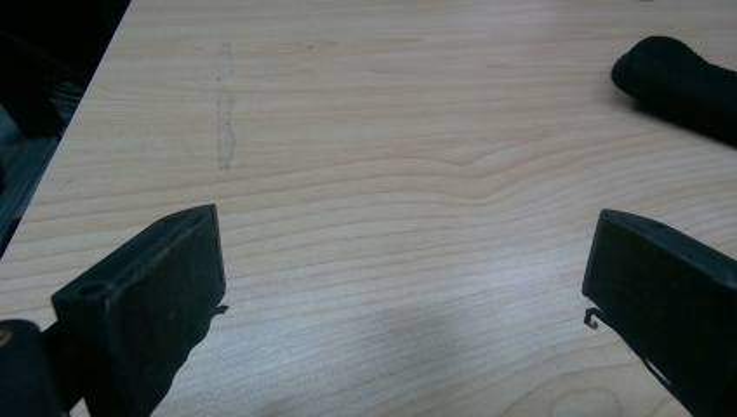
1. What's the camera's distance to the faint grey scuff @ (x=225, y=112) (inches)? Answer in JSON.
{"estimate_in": 8.7}
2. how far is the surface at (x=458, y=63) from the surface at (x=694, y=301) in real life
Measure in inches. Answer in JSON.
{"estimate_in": 10.1}
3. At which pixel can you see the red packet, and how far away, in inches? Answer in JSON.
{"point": null, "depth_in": null}
